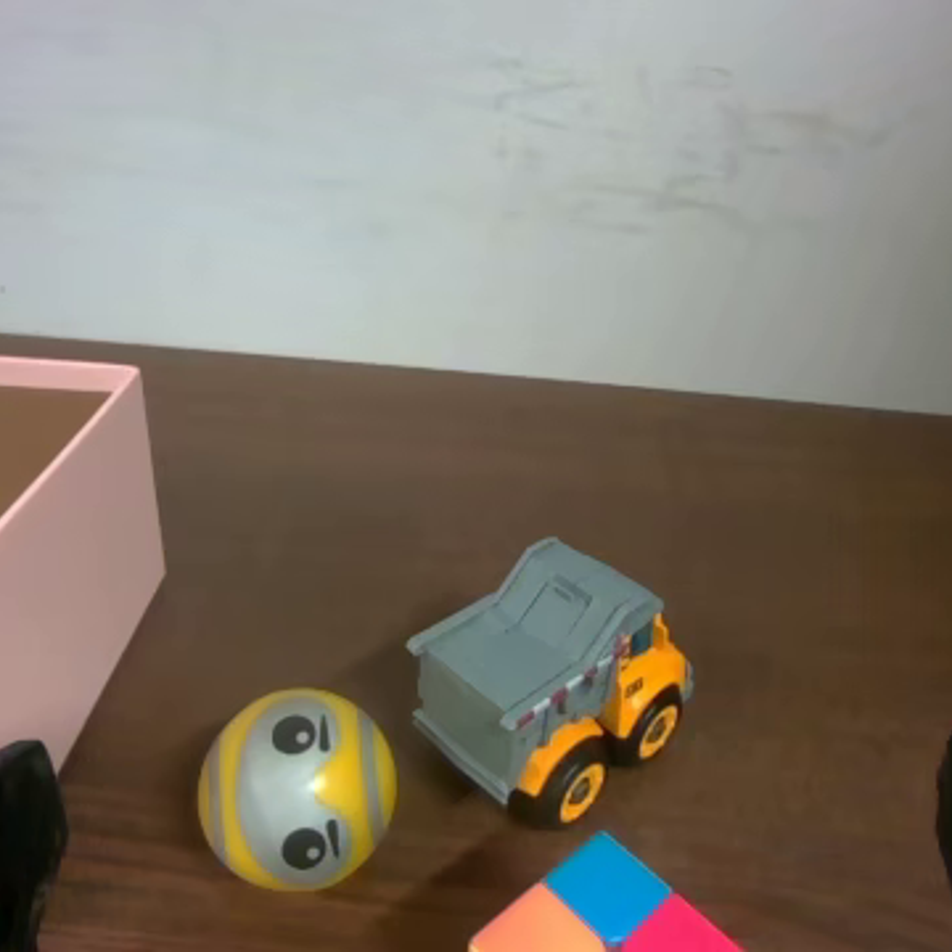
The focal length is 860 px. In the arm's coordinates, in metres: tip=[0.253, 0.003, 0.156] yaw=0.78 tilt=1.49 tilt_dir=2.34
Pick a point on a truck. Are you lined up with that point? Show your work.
Truck: at (556, 675)
Spot straight below the gripper: below the picture
Offset right in the picture ≈ 0.033 m
Offset up in the picture ≈ 0.134 m
Picture right, in the arm's axes = (cos(yaw), sin(yaw)) = (cos(0.78), sin(0.78)) = (0.711, 0.703)
Picture up, in the arm's axes = (-sin(yaw), cos(yaw)) = (-0.703, 0.711)
Move = offset right · picture right + offset up · picture up = 0.033 · (0.711, 0.703) + 0.134 · (-0.703, 0.711) = (-0.071, 0.118) m
New position = tip + move = (0.253, 0.003) + (-0.071, 0.118) = (0.182, 0.121) m
Length of the move = √((-0.071)² + 0.118²) = 0.138 m
Lined up (within 0.02 m)? 0.138 ≥ 0.02, so no
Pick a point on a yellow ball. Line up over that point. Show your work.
Yellow ball: at (300, 768)
Spot straight below the gripper: below the picture
Offset right in the picture ≈ -0.040 m
Offset up in the picture ≈ 0.102 m
Picture right, in the arm's axes = (cos(yaw), sin(yaw)) = (cos(0.78), sin(0.78)) = (0.711, 0.703)
Picture up, in the arm's axes = (-sin(yaw), cos(yaw)) = (-0.703, 0.711)
Move = offset right · picture right + offset up · picture up = -0.040 · (0.711, 0.703) + 0.102 · (-0.703, 0.711) = (-0.100, 0.044) m
New position = tip + move = (0.253, 0.003) + (-0.100, 0.044) = (0.153, 0.047) m
Length of the move = √((-0.100)² + 0.044²) = 0.109 m
Lined up before moving (within 0.02 m)? 0.109 ≥ 0.02, so no
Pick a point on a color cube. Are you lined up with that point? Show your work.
Color cube: at (604, 908)
Spot straight below the gripper: below the picture
Offset right in the picture ≈ 0.041 m
Offset up in the picture ≈ 0.067 m
Picture right, in the arm's axes = (cos(yaw), sin(yaw)) = (cos(0.78), sin(0.78)) = (0.711, 0.703)
Picture up, in the arm's axes = (-sin(yaw), cos(yaw)) = (-0.703, 0.711)
Move = offset right · picture right + offset up · picture up = 0.041 · (0.711, 0.703) + 0.067 · (-0.703, 0.711) = (-0.018, 0.076) m
New position = tip + move = (0.253, 0.003) + (-0.018, 0.076) = (0.235, 0.079) m
Length of the move = √((-0.018)² + 0.076²) = 0.078 m
Lined up (within 0.02 m)? 0.078 ≥ 0.02, so no
